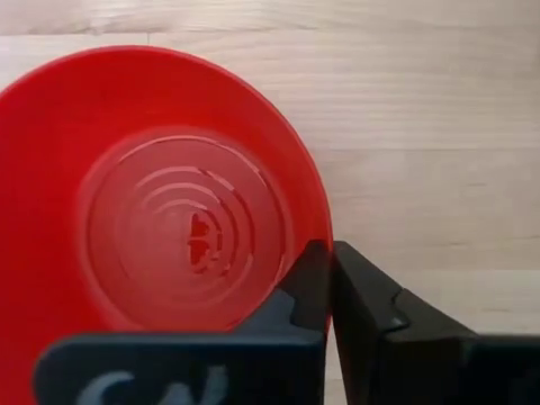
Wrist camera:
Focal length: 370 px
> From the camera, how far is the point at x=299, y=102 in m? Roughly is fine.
~0.14 meters
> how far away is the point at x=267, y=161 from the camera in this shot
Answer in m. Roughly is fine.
~0.13 meters
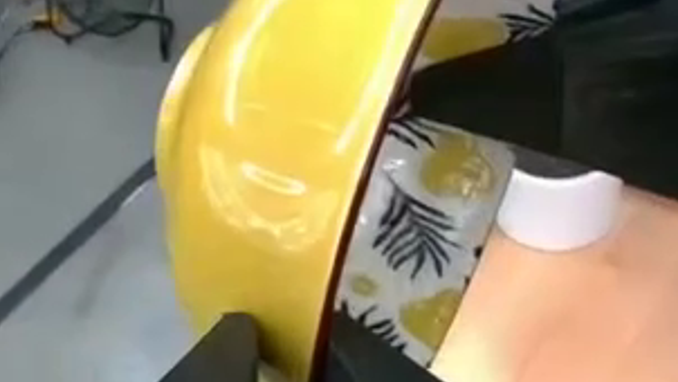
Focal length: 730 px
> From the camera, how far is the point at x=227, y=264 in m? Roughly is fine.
~0.11 meters
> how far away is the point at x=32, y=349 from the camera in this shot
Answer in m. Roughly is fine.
~1.65 meters
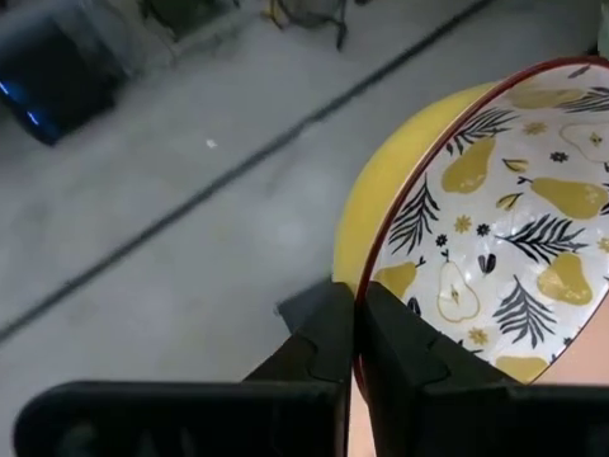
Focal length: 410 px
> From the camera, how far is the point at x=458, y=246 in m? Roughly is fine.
~0.16 meters
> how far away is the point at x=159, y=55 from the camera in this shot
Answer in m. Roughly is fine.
~2.72 meters
